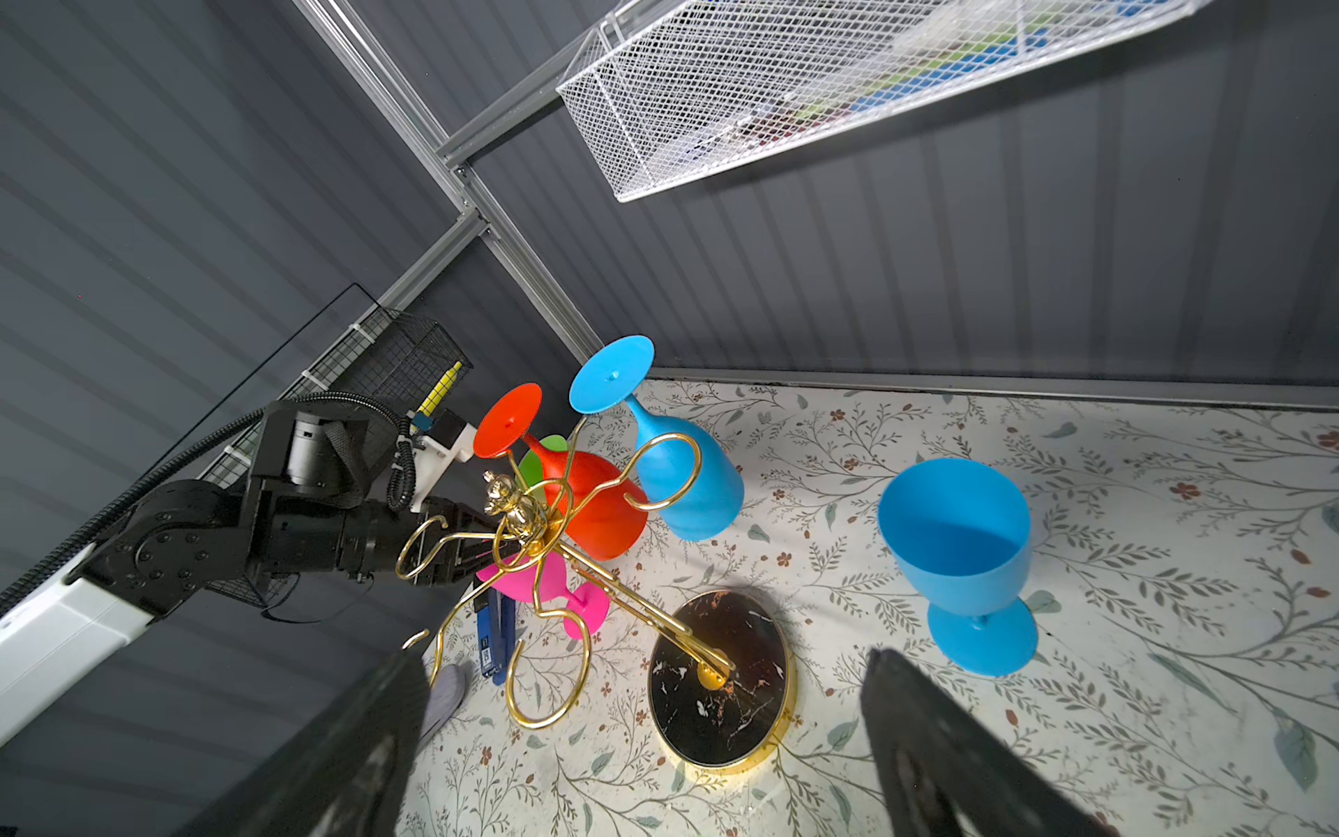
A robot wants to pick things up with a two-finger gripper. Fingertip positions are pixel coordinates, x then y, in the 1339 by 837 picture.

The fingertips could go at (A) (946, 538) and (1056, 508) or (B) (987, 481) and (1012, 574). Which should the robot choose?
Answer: A

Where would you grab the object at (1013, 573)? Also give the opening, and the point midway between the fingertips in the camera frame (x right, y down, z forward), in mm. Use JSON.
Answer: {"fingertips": [[895, 576], [1033, 518]], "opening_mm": 90, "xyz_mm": [211, 87, 311]}

